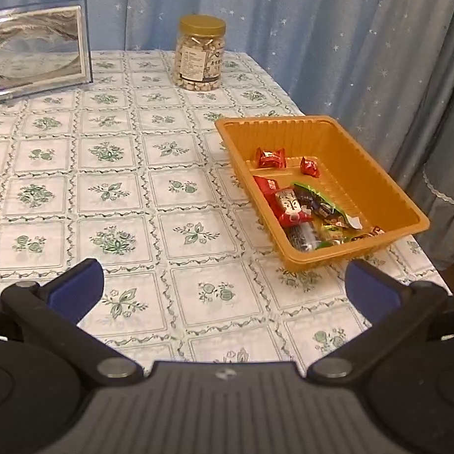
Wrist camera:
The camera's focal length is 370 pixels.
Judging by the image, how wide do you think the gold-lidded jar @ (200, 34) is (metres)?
Approx. 0.096 m.

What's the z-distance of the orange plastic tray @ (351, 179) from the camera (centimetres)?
Approx. 54.0 cm.

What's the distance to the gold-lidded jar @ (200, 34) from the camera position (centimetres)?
Approx. 68.4 cm.

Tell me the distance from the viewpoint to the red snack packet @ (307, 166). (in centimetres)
Approx. 56.4 cm.

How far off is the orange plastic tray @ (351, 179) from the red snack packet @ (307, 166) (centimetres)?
Approx. 7.2 cm.

